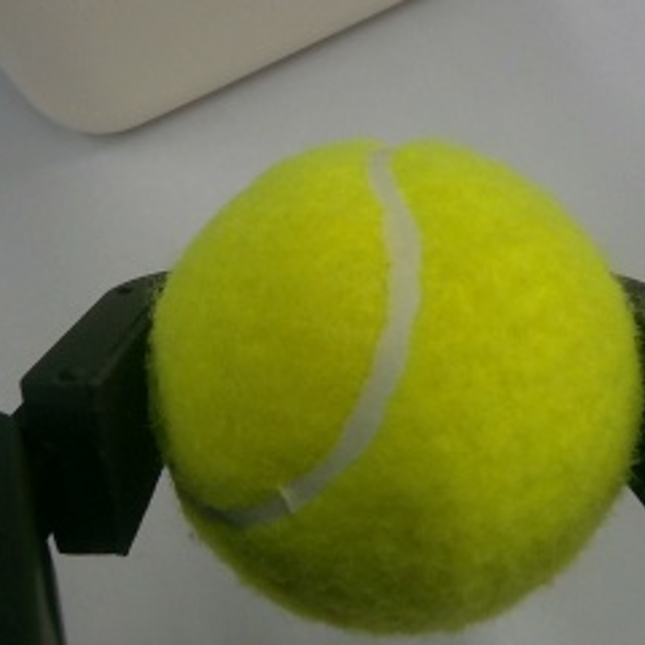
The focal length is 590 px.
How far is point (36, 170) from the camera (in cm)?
24.5
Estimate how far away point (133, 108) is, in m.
0.229
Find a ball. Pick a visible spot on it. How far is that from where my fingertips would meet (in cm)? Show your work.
Where the fingertips would meet: at (381, 356), depth ≈ 11.2 cm
Ball: at (396, 356), depth ≈ 6.2 cm
Ahead = object depth − fingertip depth = 6.2 − 11.2 = -5.0 cm
Right of the fingertips ≈ -0.2 cm
Down from the fingertips ≈ -0.3 cm
Straight-line distance = √(ahead² + right² + down²) = √((-5.0)² + (-0.2)² + (-0.3)²) = 5.0 cm
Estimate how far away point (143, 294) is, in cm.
9.7
